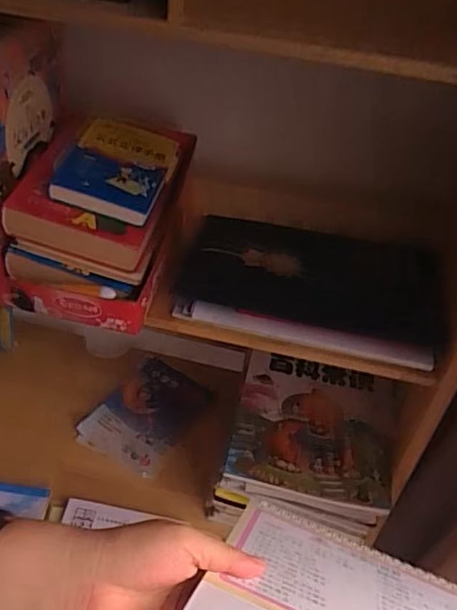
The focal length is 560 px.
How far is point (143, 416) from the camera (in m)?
0.95
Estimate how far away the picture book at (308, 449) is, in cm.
77.3
